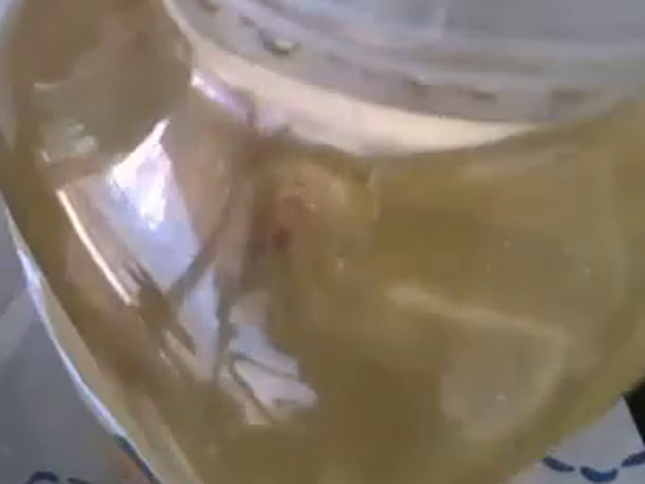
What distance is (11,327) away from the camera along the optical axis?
17.3 centimetres

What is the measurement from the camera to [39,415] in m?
0.162

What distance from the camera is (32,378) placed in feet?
0.547

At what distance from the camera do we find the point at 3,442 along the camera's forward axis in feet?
0.518

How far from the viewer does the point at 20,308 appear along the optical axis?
0.176 meters

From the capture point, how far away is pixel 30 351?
0.170 metres
